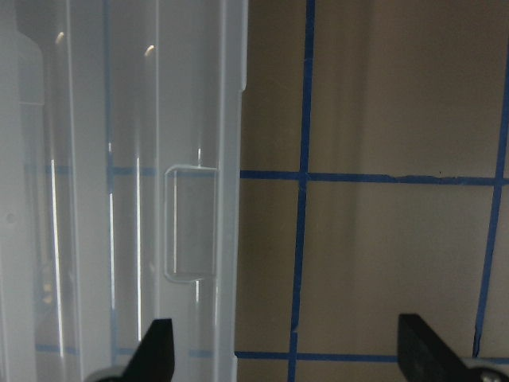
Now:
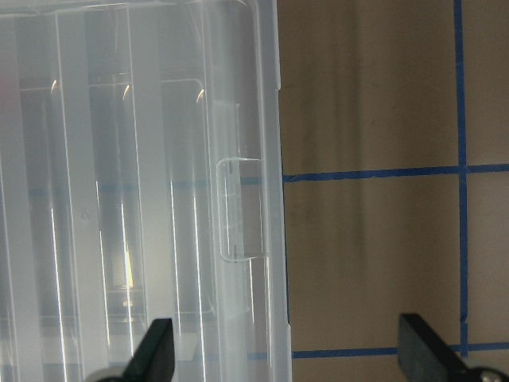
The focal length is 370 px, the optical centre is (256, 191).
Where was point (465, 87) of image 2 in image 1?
[312, 87]
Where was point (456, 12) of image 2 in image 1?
[308, 0]
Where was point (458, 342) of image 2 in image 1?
[288, 351]
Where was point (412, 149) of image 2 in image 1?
[251, 149]
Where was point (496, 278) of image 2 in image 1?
[331, 291]
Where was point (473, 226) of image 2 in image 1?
[311, 236]
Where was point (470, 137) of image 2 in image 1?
[314, 142]
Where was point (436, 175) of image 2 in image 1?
[274, 180]
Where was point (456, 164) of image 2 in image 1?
[297, 169]
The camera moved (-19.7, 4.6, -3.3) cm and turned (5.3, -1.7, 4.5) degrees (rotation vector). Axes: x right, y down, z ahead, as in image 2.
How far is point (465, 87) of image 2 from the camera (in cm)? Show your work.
Match in image 1: (312, 87)
Lens distortion: small
Corrected for the turn = (312, 87) rotated by (-5.3, 1.7, -4.5) degrees = (315, 118)
Disparity in x = 315 - 465 = -150 px
Pixels from centre = 315 - 256 = 59 px
Depth = (focal length × move right - pixels from centre × move ahead) / disparity = (370 × (-19.7) - 59 × (-3.3)) / (-150) = (-7289 - (-194.7)) / (-150) = -7094.3 / (-150) = 47.3 cm
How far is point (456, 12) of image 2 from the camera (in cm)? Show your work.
Match in image 1: (308, 0)
Lens distortion: small
Corrected for the turn = (308, 0) rotated by (-5.3, 1.7, -4.5) degrees = (304, 37)
Disparity in x = 304 - 456 = -152 px
Pixels from centre = 304 - 256 = 48 px
Depth = (focal length × move right - pixels from centre × move ahead) / disparity = (370 × (-19.7) - 48 × (-3.3)) / (-152) = (-7289 - (-158.4)) / (-152) = -7130.6 / (-152) = 46.9 cm
